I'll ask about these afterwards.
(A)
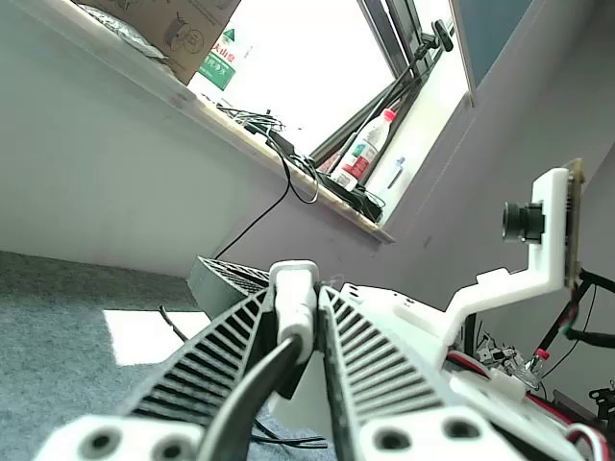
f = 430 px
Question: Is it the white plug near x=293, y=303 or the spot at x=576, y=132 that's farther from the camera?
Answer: The spot at x=576, y=132.

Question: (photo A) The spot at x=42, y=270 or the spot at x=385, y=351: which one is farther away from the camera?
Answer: The spot at x=42, y=270.

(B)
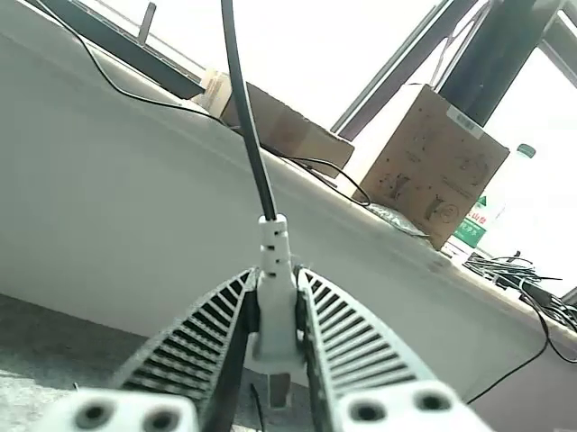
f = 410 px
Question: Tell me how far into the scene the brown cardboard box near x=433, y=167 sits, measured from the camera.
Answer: 60.5 cm.

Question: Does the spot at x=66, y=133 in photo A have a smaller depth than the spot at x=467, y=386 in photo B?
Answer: Yep.

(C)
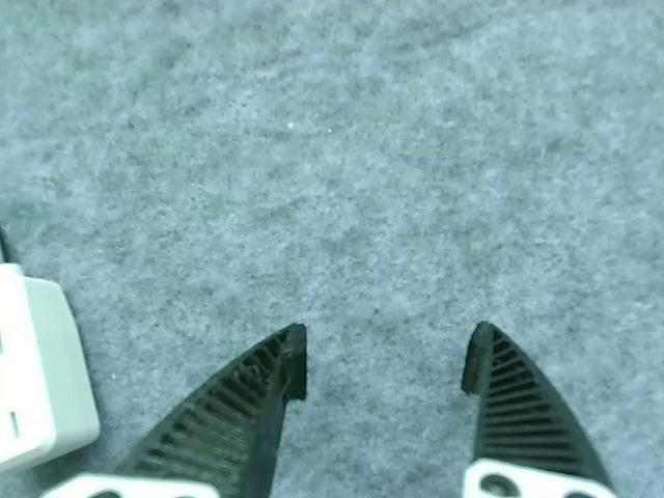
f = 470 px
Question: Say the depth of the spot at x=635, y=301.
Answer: 13.0 cm.

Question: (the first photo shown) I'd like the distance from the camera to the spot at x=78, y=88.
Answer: 46.7 cm.

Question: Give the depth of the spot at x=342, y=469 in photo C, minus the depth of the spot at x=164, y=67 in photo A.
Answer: -38.4 cm.

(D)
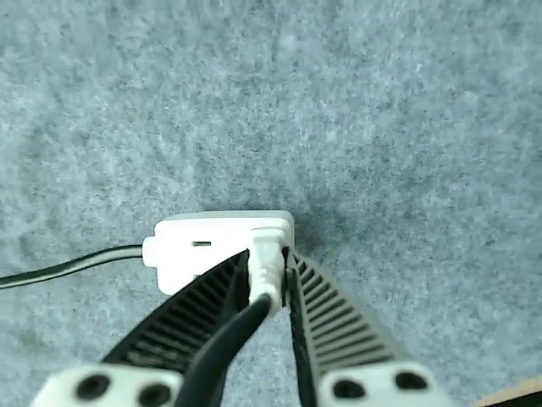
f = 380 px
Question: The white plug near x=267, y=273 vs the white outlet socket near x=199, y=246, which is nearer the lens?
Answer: The white plug.

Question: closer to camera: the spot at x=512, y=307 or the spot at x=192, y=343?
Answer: The spot at x=192, y=343.

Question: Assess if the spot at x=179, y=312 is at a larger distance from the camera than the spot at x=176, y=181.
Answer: Nope.

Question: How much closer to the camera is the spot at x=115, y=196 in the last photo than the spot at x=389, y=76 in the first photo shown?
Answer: 91.5 cm.

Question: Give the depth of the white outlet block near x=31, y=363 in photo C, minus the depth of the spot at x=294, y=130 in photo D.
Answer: -2.5 cm.

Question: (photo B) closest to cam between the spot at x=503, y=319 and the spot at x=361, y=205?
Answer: The spot at x=361, y=205.

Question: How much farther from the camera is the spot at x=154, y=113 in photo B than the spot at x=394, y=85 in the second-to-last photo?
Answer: 26.2 cm.

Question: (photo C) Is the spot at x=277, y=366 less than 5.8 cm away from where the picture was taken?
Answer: Nope.

